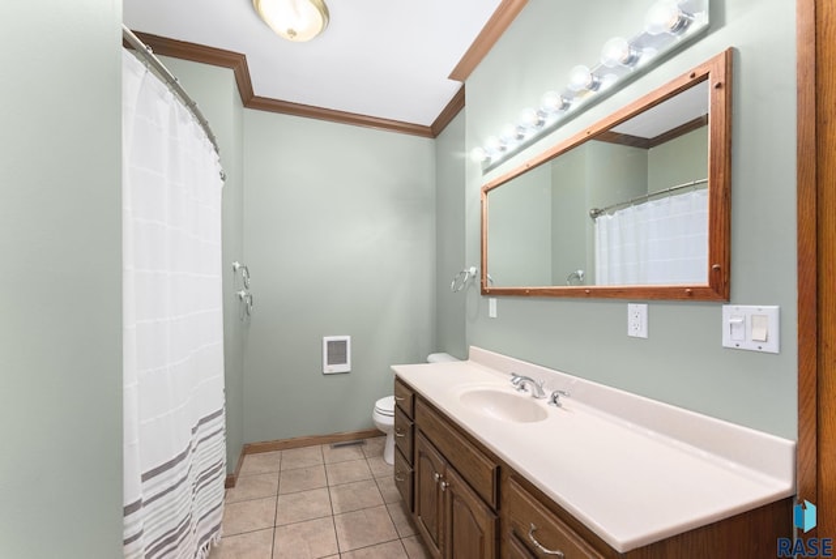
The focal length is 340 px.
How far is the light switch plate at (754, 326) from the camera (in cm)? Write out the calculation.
Opposite edges: (721, 328), (779, 328)
Physical size ≈ 14.2 cm
Size in the image = 779 - 721 = 58 px
Distance = focal length * physical size / size in the image = 340 * 14.2 / 58 = 83.2 cm
